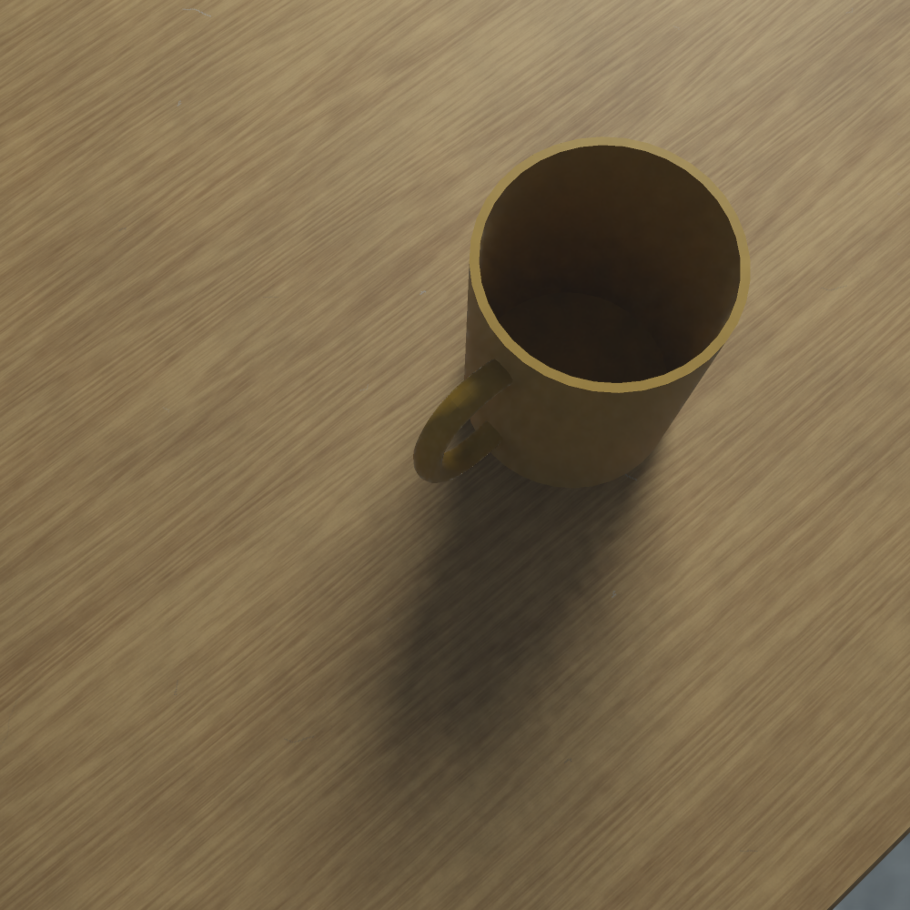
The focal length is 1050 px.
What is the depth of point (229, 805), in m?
0.38
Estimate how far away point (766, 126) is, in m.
0.47
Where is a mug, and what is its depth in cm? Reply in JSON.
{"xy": [591, 307], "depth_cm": 43.6}
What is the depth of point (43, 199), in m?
0.45
